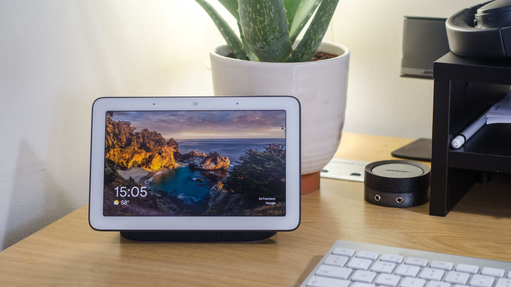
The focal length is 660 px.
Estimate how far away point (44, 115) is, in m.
0.617
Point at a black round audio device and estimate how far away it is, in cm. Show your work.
Position in the image: (396, 183)
Opposite edges: (364, 183), (429, 184)
Span in pixels = √((429 − 364)² + (184 − 183)²) = 65 px
Physical span ≈ 6.3 cm
Depth = focal length × physical span / span in pixels = 660 × 6.3 / 65 = 64.0 cm
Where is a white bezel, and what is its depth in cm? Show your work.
Position in the image: (194, 221)
Opposite edges: (90, 167), (299, 161)
Span in pixels = √((299 − 90)² + (167 − 161)²) = 209 px
Physical span ≈ 18.2 cm
Depth = focal length × physical span / span in pixels = 660 × 18.2 / 209 = 57.5 cm
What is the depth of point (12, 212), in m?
0.597
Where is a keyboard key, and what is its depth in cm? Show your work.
Position in the image: (334, 271)
Opposite edges: (316, 271), (350, 273)
Span in pixels = √((350 − 316)² + (273 − 271)²) = 34 px
Physical span ≈ 2.6 cm
Depth = focal length × physical span / span in pixels = 660 × 2.6 / 34 = 50.5 cm
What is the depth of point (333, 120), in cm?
65.1
